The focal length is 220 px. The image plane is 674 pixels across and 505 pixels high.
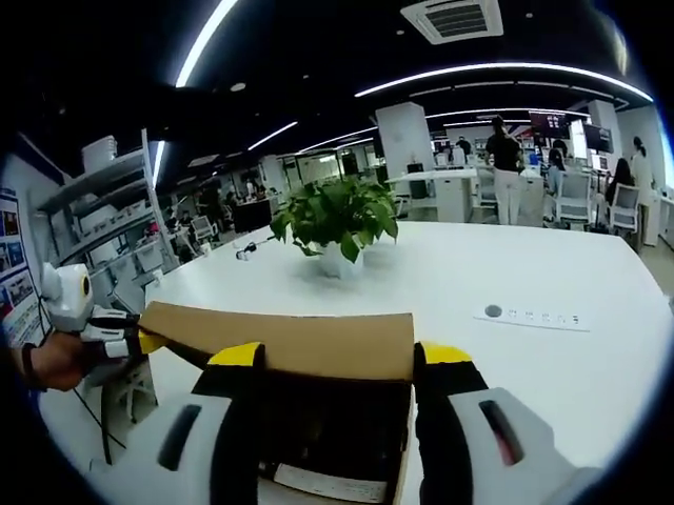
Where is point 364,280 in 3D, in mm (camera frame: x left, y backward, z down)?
(-78, -632, 91)

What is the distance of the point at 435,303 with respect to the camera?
1.497 feet

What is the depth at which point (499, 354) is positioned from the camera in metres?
0.273

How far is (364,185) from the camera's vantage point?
60.4 cm

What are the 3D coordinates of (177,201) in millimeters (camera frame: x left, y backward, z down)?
(4341, -4776, -1287)

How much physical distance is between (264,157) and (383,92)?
357.5 cm

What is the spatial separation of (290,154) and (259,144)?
3.106ft

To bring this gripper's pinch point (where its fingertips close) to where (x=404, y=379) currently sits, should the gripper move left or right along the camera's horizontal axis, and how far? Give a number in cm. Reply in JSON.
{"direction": "right", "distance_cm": 2.0}

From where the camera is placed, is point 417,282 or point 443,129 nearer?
point 417,282

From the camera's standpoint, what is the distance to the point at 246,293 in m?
0.709

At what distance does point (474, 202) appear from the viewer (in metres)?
2.851

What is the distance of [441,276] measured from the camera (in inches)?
21.65

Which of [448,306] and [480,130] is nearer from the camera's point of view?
[448,306]

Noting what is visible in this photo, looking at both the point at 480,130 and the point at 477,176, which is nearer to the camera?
the point at 477,176

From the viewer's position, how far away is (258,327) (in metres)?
0.128

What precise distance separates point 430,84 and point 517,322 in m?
5.060

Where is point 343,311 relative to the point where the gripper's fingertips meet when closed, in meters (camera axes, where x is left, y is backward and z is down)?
(-0.003, -0.387, 0.095)

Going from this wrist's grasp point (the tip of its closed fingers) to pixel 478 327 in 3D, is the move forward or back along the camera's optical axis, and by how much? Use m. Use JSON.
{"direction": "forward", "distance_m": 0.220}

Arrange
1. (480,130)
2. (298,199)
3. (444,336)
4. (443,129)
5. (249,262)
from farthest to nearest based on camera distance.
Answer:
(443,129) → (480,130) → (249,262) → (298,199) → (444,336)

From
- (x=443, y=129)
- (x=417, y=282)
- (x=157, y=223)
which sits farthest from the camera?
(x=443, y=129)

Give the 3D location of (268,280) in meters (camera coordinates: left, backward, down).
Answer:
(0.253, -0.774, 0.114)

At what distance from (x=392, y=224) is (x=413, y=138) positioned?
5.232 meters

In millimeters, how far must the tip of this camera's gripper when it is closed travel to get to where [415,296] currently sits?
416

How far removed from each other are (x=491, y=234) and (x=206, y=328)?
2.943 feet

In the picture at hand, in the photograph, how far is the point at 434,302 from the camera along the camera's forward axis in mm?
460

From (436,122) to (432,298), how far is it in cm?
629.0

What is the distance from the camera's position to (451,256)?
2.086 feet
